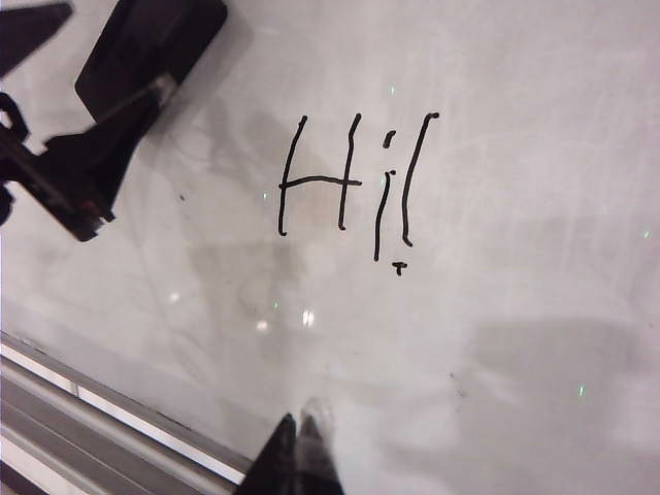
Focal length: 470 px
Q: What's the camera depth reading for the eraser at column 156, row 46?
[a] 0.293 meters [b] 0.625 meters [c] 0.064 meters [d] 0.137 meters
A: a
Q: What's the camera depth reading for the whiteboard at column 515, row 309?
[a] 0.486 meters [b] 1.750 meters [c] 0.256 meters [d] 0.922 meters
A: c
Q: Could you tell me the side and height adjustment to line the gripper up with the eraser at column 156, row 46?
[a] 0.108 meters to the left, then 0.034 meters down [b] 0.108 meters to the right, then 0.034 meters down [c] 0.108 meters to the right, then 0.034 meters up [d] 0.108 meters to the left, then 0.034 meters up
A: d
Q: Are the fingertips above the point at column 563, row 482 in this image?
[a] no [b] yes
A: b
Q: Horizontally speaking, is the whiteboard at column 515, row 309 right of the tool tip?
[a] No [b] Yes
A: b
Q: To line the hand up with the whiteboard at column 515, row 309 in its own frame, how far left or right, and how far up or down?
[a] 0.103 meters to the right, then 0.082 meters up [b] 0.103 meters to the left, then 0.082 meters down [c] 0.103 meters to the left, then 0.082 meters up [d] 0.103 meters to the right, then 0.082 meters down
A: d
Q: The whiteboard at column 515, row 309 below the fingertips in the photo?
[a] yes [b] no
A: b
